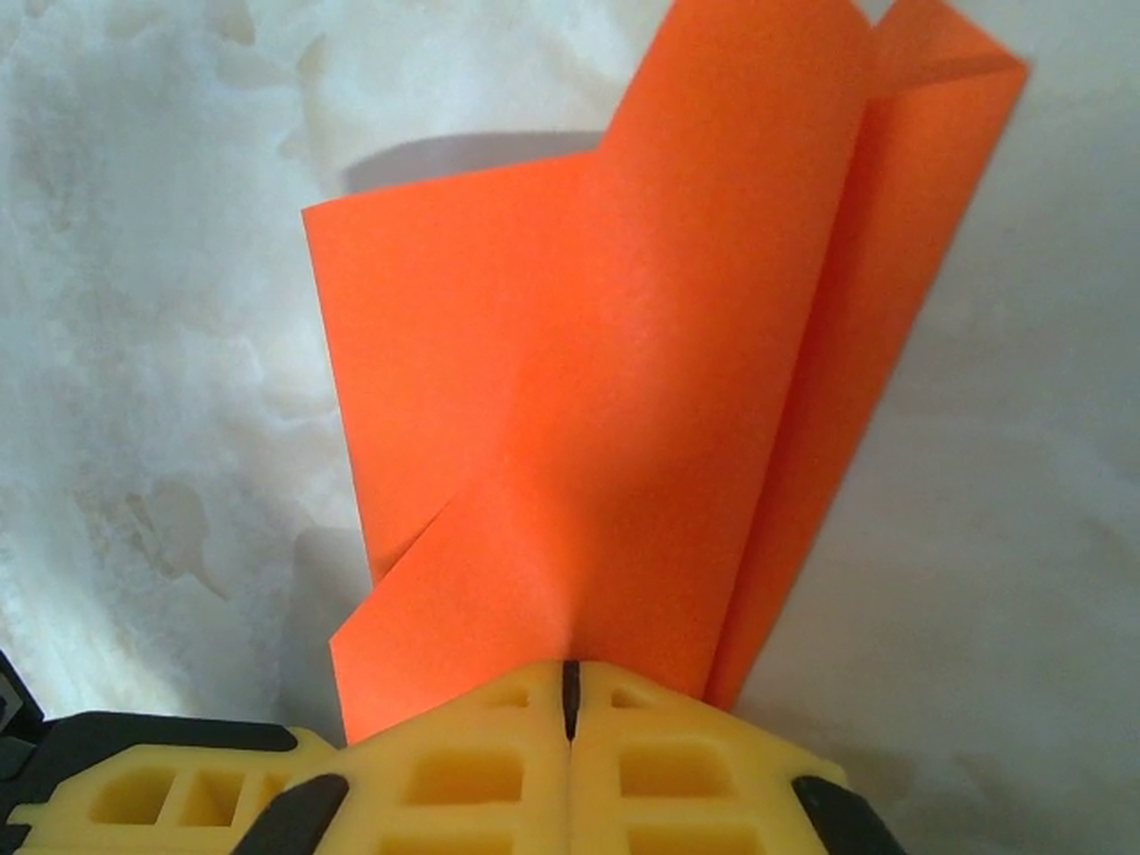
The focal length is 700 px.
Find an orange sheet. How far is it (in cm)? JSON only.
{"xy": [602, 431], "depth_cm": 8.0}
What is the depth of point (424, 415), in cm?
9.8
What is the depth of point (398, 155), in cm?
9.5
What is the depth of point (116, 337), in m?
0.159
